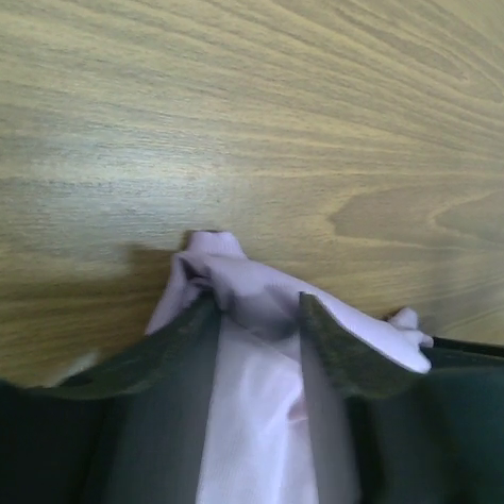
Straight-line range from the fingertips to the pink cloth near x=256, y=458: 8.9 centimetres.
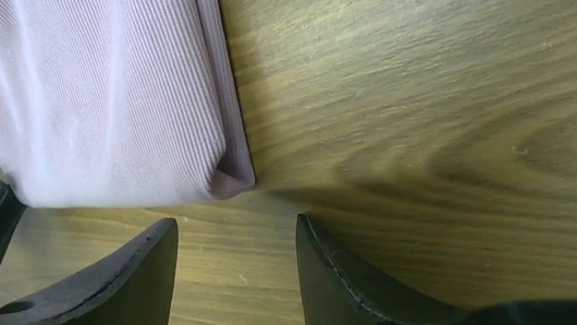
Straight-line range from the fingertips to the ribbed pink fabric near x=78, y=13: 11.2 centimetres.
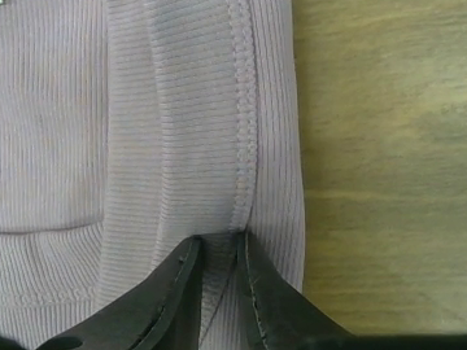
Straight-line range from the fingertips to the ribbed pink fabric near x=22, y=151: 7.3 centimetres.
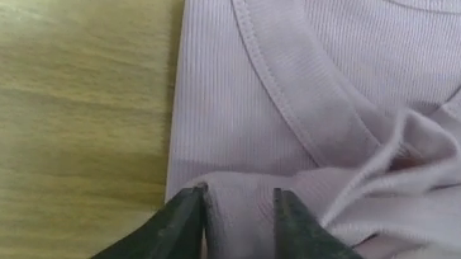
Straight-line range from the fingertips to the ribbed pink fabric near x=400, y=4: 10.8 centimetres.
